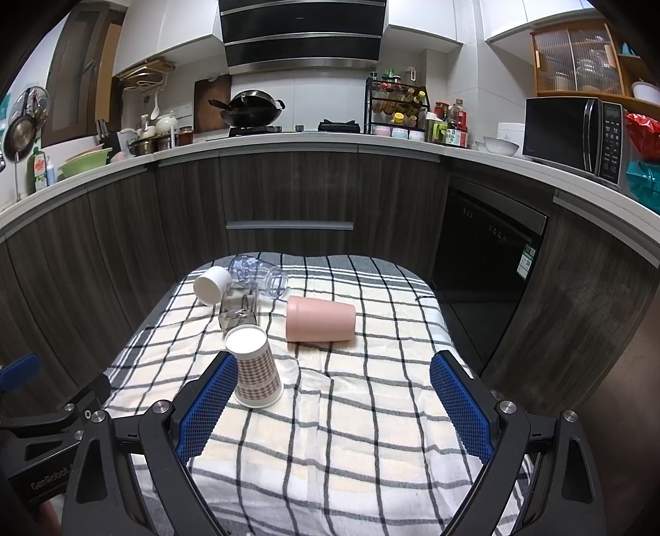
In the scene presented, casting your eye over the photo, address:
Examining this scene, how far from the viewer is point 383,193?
1022 mm

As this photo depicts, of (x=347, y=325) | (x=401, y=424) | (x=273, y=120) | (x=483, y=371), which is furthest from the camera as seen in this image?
(x=273, y=120)

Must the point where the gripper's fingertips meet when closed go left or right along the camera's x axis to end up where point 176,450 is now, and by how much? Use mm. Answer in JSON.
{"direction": "left", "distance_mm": 48}

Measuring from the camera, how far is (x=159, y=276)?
108.4 centimetres

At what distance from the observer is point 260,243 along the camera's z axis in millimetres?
1142

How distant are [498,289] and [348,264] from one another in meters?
0.46

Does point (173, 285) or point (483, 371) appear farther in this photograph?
point (173, 285)

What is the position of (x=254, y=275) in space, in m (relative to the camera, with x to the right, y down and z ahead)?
(-0.155, -0.016, 0.481)

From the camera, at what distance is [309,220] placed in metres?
1.09

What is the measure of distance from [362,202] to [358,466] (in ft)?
3.25

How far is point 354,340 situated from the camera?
1.361 ft

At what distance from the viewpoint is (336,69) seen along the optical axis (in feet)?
3.72

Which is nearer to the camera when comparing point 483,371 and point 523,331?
point 523,331

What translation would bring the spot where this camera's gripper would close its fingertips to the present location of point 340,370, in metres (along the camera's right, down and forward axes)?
(0.008, 0.092, 0.230)

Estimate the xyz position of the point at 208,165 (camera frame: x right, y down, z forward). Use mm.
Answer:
(-549, -517, 937)

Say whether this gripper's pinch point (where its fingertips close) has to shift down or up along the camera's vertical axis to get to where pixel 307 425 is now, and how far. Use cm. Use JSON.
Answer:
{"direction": "down", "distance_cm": 13.7}

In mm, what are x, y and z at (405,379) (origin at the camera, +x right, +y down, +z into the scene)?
(104, 140, 341)

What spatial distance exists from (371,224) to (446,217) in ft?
1.11

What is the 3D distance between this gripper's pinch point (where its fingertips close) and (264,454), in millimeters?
206

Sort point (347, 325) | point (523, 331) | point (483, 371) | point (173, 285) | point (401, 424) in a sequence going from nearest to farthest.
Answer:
point (401, 424), point (347, 325), point (523, 331), point (483, 371), point (173, 285)

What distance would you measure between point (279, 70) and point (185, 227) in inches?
43.63

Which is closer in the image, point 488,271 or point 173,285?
point 488,271

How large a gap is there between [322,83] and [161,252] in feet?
4.39

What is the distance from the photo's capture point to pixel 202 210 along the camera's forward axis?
104.7cm

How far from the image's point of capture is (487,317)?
69.6 centimetres

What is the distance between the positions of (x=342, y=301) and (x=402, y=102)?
1.23 meters

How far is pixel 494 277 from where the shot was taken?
2.174ft
